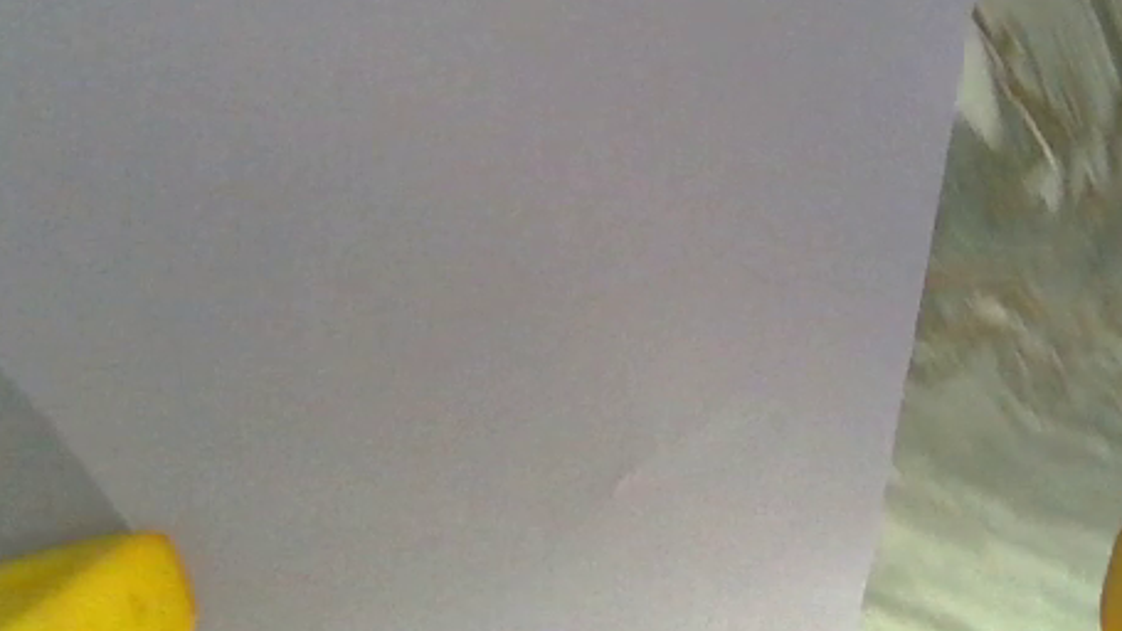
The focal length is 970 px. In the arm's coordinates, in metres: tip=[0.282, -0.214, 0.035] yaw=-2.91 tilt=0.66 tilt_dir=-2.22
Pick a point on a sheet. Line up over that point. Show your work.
Sheet: at (390, 173)
Spot straight below the gripper: (533, 514)
Gap right in the picture: about -0.017 m
Gap up in the picture: about 0.040 m
Picture right, in the arm's axes = (cos(yaw), sin(yaw)) = (cos(-2.91), sin(-2.91)) = (-0.973, -0.230)
Picture up, in the arm's axes = (-sin(yaw), cos(yaw)) = (0.230, -0.973)
Move = gap right * picture right + gap up * picture up = -0.017 * (-0.973, -0.230) + 0.040 * (0.230, -0.973) = (0.026, -0.035) m
Goal = tip + move = (0.282, -0.214) + (0.026, -0.035) = (0.308, -0.249) m
Distance to move = sqrt(0.026^2 + (-0.035)^2) = 0.044 m
Lined up before the move (within 0.02 m)? 0.044 >= 0.02, so no
